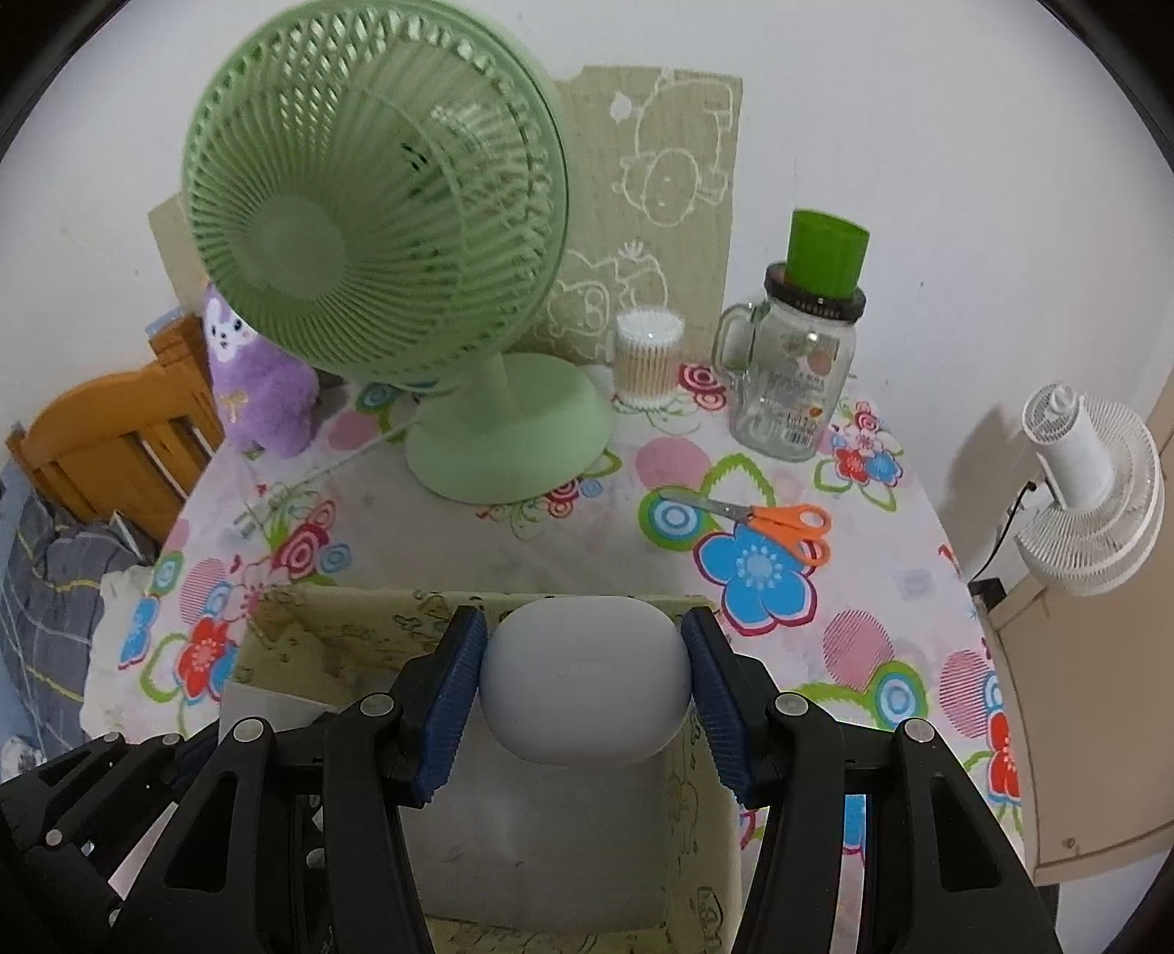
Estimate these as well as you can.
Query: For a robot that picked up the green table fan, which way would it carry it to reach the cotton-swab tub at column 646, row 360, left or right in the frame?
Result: right
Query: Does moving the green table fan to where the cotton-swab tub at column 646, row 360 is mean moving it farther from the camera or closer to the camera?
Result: farther
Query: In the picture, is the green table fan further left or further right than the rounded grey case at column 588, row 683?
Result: left
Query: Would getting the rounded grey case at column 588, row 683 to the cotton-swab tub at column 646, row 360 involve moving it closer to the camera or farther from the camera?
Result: farther
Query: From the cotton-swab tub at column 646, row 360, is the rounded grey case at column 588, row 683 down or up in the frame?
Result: down
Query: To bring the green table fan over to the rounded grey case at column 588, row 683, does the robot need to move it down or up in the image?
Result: down
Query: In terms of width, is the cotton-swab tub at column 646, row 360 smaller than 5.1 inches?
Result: Yes
